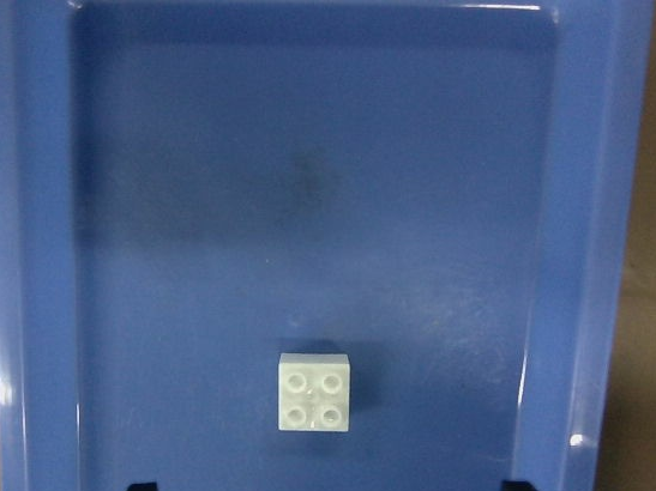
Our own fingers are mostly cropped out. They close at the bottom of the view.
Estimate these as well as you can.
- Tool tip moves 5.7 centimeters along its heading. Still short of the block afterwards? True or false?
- true
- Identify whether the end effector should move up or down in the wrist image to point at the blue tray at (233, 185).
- up
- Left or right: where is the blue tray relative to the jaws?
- left
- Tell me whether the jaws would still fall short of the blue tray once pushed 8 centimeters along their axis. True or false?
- true
